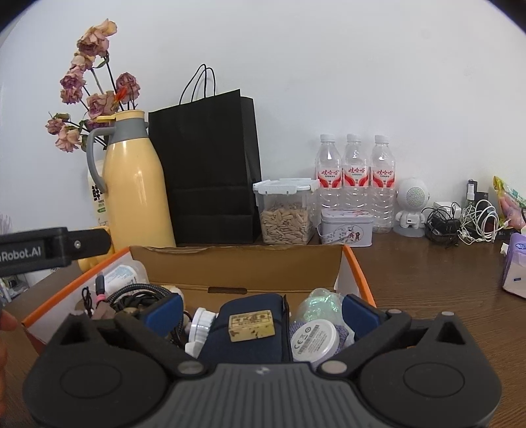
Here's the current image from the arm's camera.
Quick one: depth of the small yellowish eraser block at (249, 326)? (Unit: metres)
0.165 m
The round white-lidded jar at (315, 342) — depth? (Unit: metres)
0.164 m
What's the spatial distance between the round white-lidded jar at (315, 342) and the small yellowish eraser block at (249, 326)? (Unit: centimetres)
4.9 cm
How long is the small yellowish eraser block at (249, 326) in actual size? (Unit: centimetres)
3.2 cm
